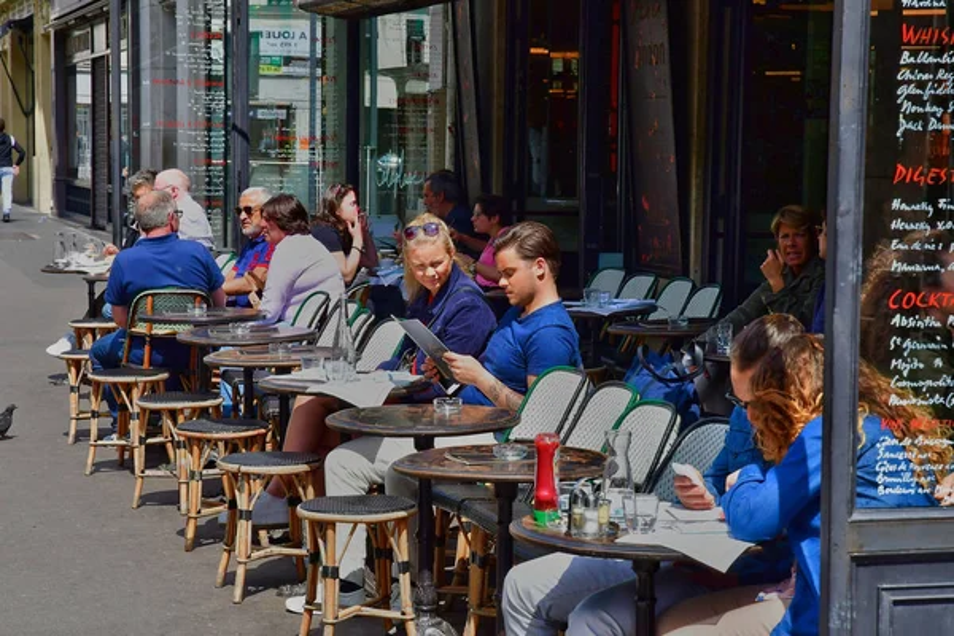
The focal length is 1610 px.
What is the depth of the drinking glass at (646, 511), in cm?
419.1
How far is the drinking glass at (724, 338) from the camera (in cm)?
775.4
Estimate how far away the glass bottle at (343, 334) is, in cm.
670.7
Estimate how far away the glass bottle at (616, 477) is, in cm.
435.5
